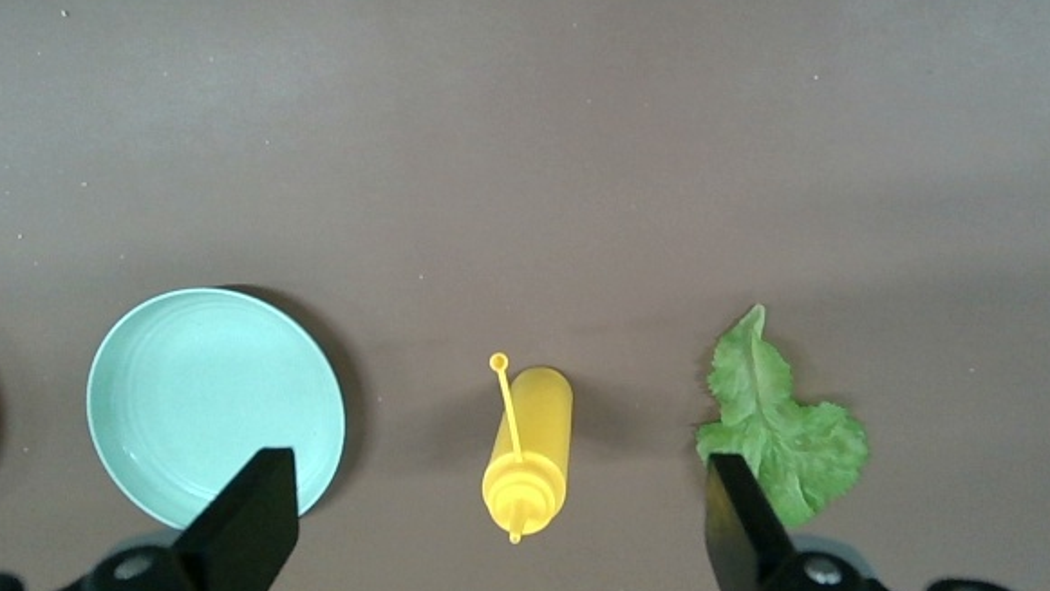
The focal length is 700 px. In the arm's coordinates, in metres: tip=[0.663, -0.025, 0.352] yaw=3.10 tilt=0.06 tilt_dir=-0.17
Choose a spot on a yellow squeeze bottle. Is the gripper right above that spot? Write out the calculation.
Yellow squeeze bottle: pixel (523, 487)
Where the gripper would land: (565, 244)
Gap right in the picture ~ -0.018 m
Gap up in the picture ~ -0.113 m
Picture right, in the arm's axes = (cos(yaw), sin(yaw)) = (cos(3.10), sin(3.10)) = (-0.999, 0.042)
Picture up, in the arm's axes = (-sin(yaw), cos(yaw)) = (-0.042, -0.999)
Move = gap right * picture right + gap up * picture up = -0.018 * (-0.999, 0.042) + (-0.113) * (-0.042, -0.999) = (0.023, 0.112) m
Target = tip + move = (0.663, -0.025) + (0.023, 0.112) = (0.686, 0.087) m
Distance to move = sqrt(0.023**2 + 0.112**2) = 0.114 m
Lined up (within 0.02 m)? 0.114 >= 0.02, so no
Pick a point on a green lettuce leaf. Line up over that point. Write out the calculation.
Green lettuce leaf: pixel (805, 450)
Where the gripper would land: (565, 244)
Gap right in the picture ~ 0.176 m
Gap up in the picture ~ -0.156 m
Picture right, in the arm's axes = (cos(yaw), sin(yaw)) = (cos(3.10), sin(3.10)) = (-0.999, 0.042)
Picture up, in the arm's axes = (-sin(yaw), cos(yaw)) = (-0.042, -0.999)
Move = gap right * picture right + gap up * picture up = 0.176 * (-0.999, 0.042) + (-0.156) * (-0.042, -0.999) = (-0.169, 0.163) m
Target = tip + move = (0.663, -0.025) + (-0.169, 0.163) = (0.494, 0.138) m
Distance to move = sqrt((-0.169)**2 + 0.163**2) = 0.235 m
Lined up to begin with (within 0.02 m)? 0.235 >= 0.02, so no
